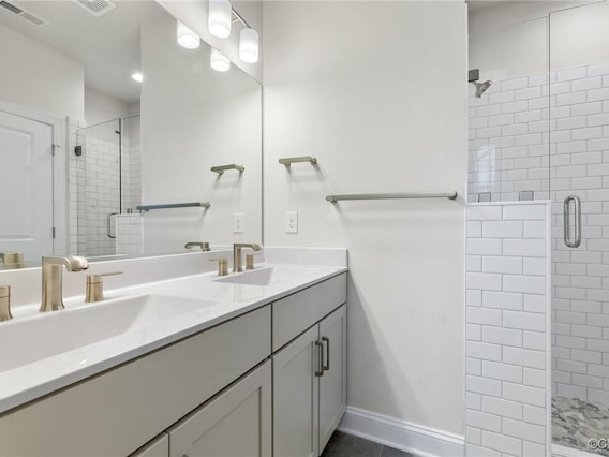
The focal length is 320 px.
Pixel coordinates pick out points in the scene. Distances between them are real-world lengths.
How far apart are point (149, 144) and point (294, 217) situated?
32.5 inches

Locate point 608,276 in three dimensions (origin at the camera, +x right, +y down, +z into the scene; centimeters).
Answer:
(168, 26, 170)

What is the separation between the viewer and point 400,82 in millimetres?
1587

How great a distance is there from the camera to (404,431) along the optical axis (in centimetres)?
154

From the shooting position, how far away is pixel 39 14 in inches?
36.8

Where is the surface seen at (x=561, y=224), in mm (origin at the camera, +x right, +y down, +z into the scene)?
(1309, -19, 1579)

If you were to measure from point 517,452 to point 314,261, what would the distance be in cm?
124

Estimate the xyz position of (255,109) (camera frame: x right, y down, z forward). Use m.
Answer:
(-0.29, -0.71, 1.91)

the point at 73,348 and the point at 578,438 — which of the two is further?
the point at 578,438

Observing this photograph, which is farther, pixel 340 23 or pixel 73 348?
pixel 340 23

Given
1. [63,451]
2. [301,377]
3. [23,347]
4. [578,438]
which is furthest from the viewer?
[578,438]

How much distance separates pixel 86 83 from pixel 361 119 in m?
1.20

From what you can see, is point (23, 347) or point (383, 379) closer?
point (23, 347)

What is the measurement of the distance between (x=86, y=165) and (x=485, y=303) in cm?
166

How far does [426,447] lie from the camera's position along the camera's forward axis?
4.89 ft

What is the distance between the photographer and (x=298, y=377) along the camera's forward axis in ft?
3.82

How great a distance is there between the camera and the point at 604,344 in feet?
5.61

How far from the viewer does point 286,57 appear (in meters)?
1.89

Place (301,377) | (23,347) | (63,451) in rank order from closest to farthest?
1. (63,451)
2. (23,347)
3. (301,377)

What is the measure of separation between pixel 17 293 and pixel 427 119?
1.67 meters

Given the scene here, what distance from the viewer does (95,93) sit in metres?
1.07

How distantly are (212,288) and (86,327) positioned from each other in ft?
1.28

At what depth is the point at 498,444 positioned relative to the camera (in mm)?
1373
